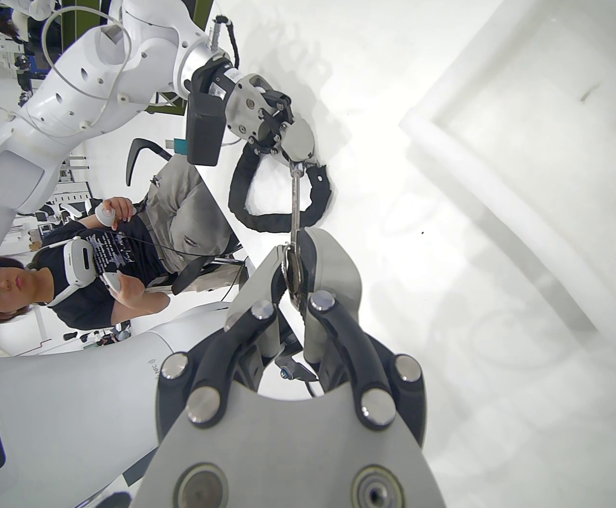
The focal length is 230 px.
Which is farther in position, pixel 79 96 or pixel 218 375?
pixel 79 96

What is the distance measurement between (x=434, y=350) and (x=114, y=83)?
1.583ft

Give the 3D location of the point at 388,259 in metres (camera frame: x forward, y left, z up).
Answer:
(0.296, -0.099, -0.008)

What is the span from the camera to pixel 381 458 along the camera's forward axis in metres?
0.05

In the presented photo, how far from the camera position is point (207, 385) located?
2.40 inches

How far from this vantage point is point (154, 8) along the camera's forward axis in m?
0.21

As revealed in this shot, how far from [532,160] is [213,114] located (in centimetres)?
27.6

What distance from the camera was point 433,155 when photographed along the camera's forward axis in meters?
0.20

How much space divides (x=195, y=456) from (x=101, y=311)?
99.5cm

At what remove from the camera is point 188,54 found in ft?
0.79

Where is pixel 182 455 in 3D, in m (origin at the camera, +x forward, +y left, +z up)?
(0.049, 0.028, -0.045)

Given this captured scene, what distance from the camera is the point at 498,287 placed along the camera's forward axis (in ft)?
0.74

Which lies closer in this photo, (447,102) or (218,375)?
(218,375)

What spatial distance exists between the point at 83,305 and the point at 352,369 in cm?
101.6

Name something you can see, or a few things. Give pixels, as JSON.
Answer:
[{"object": "slim metal key", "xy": [296, 203]}]

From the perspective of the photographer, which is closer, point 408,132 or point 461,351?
point 408,132

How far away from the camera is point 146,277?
0.85 metres

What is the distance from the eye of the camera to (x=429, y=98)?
193mm
